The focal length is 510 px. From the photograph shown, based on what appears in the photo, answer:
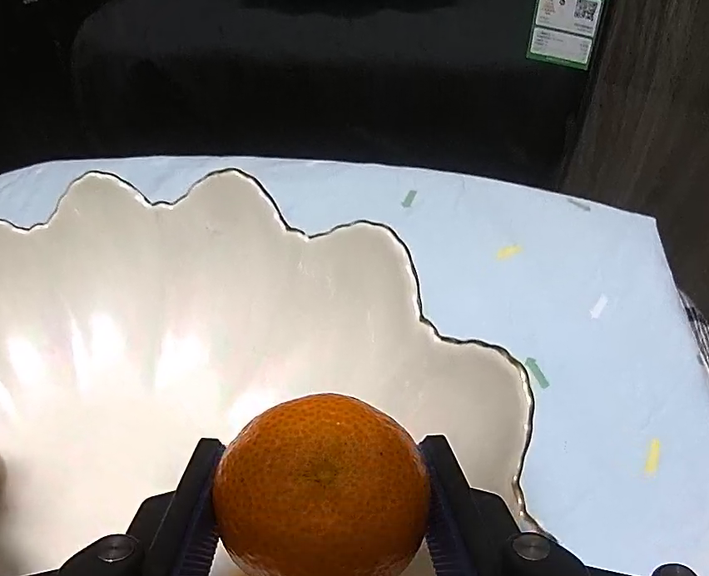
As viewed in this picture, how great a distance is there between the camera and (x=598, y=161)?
0.358 m

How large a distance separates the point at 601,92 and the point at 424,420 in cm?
28.2

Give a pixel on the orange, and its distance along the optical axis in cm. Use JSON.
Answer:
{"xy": [324, 496], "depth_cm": 8.5}

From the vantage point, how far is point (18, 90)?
0.367 metres

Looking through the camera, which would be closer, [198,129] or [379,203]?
[379,203]

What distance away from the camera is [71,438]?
7.19 inches

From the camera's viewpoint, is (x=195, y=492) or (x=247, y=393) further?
(x=247, y=393)

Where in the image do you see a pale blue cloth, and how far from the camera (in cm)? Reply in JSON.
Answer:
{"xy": [563, 309], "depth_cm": 22.8}

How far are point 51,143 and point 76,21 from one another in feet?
0.484

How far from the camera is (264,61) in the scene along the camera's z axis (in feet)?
1.111

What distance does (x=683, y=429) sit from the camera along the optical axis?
183 millimetres

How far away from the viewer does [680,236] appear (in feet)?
1.295

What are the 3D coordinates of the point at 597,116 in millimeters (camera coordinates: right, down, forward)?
(177, -125, 328)

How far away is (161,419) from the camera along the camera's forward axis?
18.9 centimetres

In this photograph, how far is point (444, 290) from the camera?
0.783ft

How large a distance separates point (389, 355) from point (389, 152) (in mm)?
261

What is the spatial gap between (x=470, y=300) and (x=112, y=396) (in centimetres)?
16.4

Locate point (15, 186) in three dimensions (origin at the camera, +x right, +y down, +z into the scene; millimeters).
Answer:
(-231, -73, 292)

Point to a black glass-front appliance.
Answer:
(280, 17)

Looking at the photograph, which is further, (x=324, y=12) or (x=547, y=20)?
(x=324, y=12)
